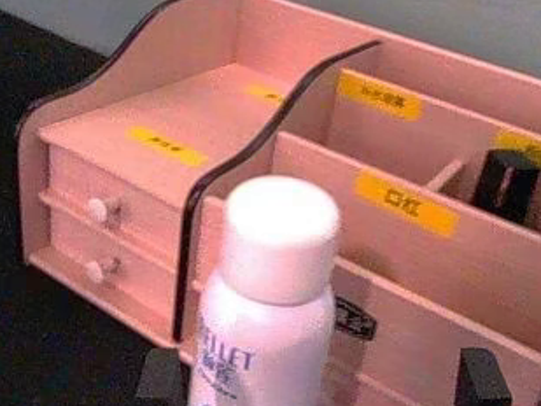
1. what depth is the bottle at 256,343 at
(Unit: inches) Return JSON.
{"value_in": 8.3}
2. Tell me how far it is between the spot at 233,396 and the bottle at 256,343. (Unit: inches) Return JSON.
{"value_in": 0.9}
3. How far away does the spot at 442,175 sit from the point where this was shot in inches? Return JSON.
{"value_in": 13.3}
4. How do the spot at 265,198 and the spot at 175,51 compare, which is closer to the camera? Return JSON.
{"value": "spot at 265,198"}
5. Depth reading at the spot at 233,396 in inches? Return JSON.
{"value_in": 8.7}
